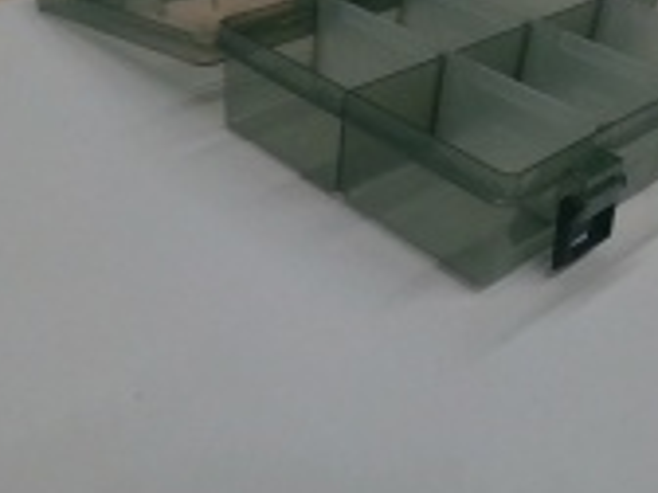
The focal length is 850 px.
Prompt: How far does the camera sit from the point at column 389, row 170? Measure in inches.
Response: The depth is 10.7 inches.

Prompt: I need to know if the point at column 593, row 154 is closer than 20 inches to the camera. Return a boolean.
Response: True

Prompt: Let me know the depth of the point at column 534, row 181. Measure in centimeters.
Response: 24.5 centimeters from the camera.

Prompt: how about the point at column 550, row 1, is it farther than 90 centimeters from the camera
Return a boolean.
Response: False

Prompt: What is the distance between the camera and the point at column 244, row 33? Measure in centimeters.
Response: It's about 31.6 centimeters away.

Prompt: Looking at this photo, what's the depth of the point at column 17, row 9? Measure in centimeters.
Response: Approximately 40.3 centimeters.

